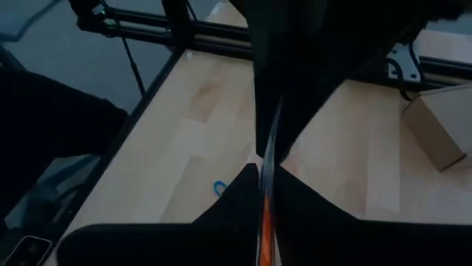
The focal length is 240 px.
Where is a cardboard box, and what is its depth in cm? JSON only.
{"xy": [438, 111], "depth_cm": 33.0}
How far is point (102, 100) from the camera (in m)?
0.702
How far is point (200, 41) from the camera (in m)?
0.505
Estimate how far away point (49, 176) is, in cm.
94.0
